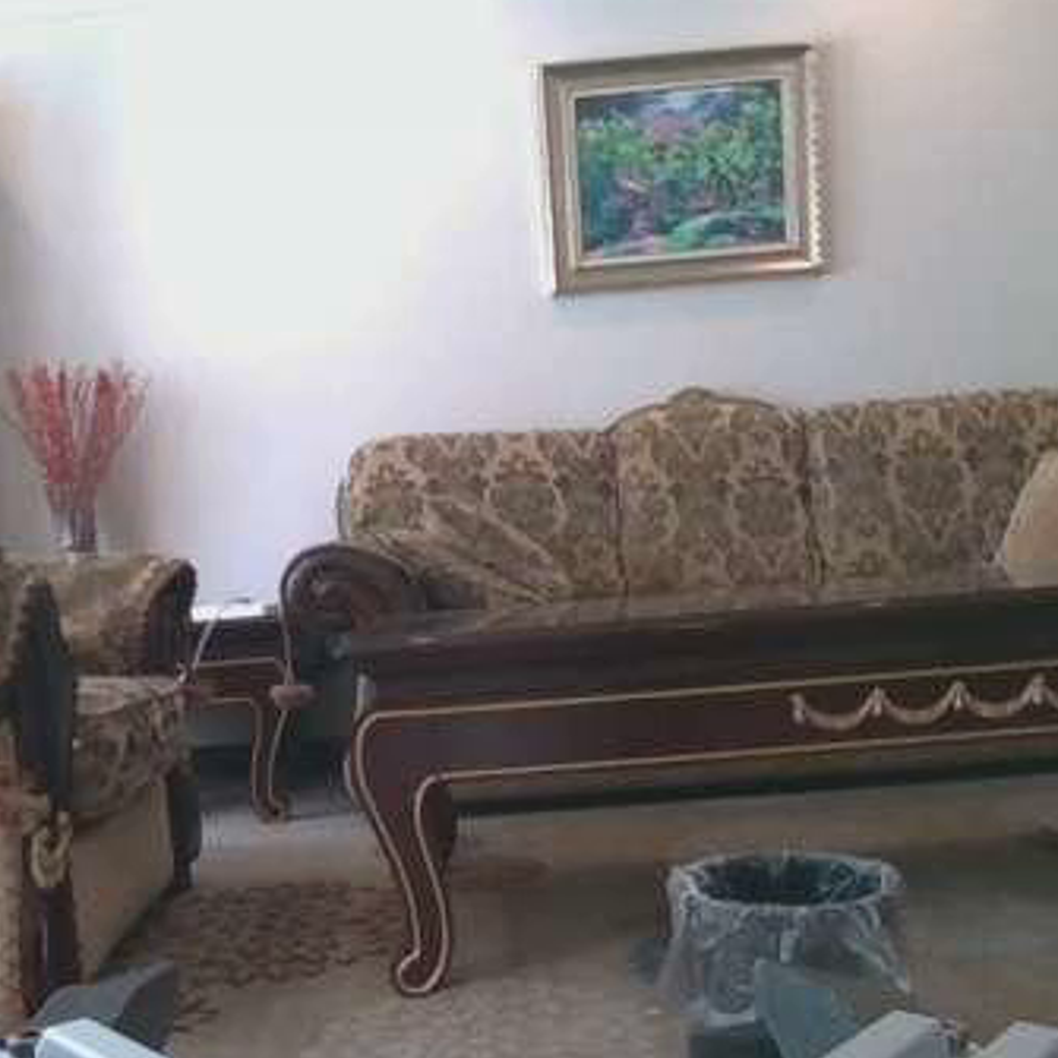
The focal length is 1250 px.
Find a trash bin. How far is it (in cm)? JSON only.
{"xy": [819, 914], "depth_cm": 115.3}
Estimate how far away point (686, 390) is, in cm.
361.9
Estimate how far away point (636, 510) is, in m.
3.430
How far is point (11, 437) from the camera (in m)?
3.757
